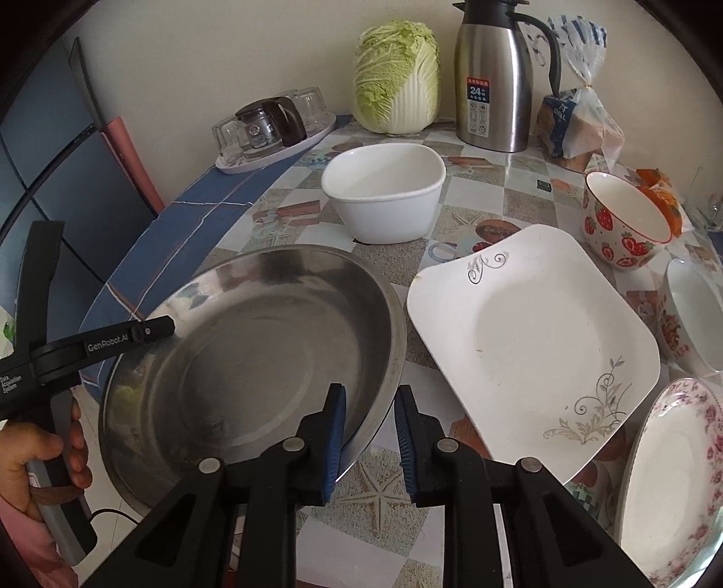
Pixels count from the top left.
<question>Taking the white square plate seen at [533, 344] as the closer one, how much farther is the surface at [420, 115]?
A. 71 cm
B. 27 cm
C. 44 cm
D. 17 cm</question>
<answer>D</answer>
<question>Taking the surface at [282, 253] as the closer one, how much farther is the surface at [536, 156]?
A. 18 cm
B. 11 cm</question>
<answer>B</answer>
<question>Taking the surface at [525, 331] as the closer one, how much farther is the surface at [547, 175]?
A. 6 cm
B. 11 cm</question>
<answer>B</answer>
